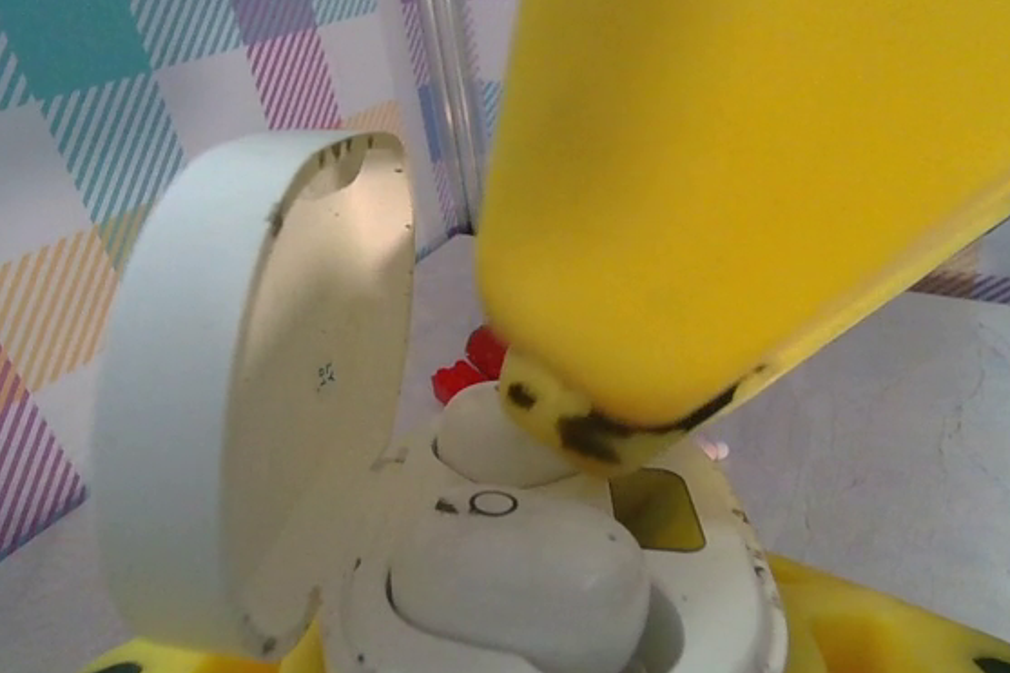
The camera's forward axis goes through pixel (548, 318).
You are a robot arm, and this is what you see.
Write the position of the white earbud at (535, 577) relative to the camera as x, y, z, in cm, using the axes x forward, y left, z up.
(5.9, 0.1, -2.1)
